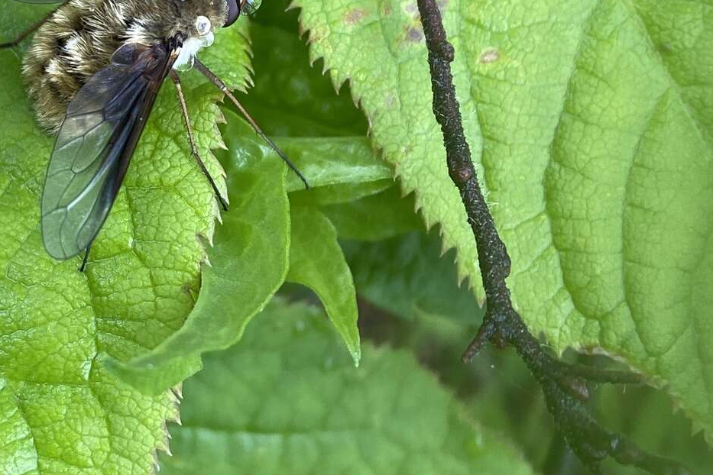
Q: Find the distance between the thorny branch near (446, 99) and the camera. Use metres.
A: approximately 0.081 metres
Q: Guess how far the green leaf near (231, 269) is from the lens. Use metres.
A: approximately 0.080 metres
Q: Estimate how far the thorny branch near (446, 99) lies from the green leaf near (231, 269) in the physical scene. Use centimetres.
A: approximately 1.3 centimetres
